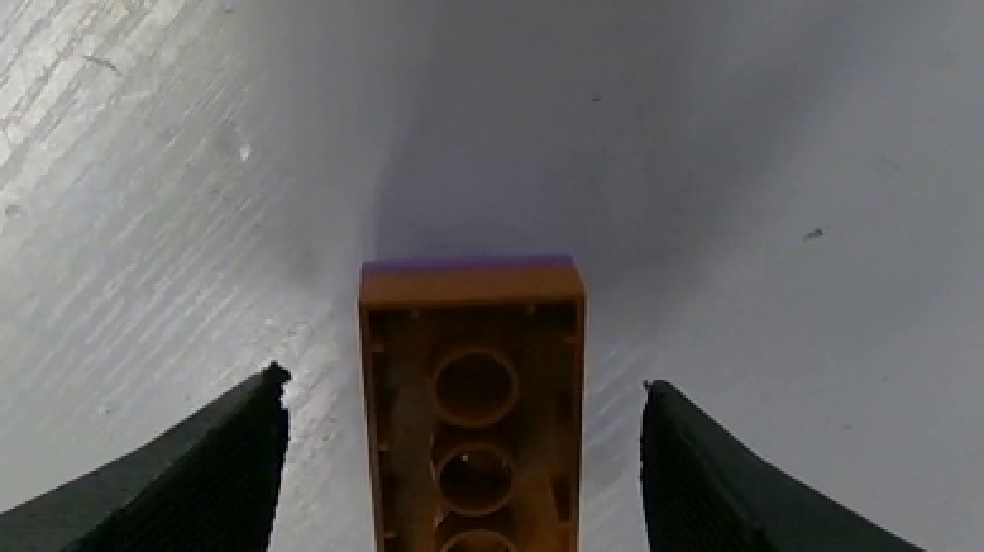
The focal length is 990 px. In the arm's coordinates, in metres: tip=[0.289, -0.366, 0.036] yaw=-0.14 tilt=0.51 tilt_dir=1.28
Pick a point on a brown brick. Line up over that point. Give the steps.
Brown brick: at (474, 449)
Spot straight below the gripper: (458, 392)
Offset right in the image ≈ 0.002 m
Offset up in the image ≈ -0.007 m
Image right, in the arm's axes = (cos(yaw), sin(yaw)) = (cos(-0.14), sin(-0.14)) = (0.990, -0.140)
Image up, in the arm's axes = (-sin(yaw), cos(yaw)) = (0.140, 0.990)
Move = offset right × image right + offset up × image up = 0.002 × (0.990, -0.140) + (-0.007) × (0.140, 0.990) = (0.001, -0.007) m
Target = tip + move = (0.289, -0.366) + (0.001, -0.007) = (0.290, -0.373) m
Distance to move = √(0.001² + (-0.007)²) = 0.007 m
Lined up before moving (within 0.02 m)? 0.007 < 0.02, so yes
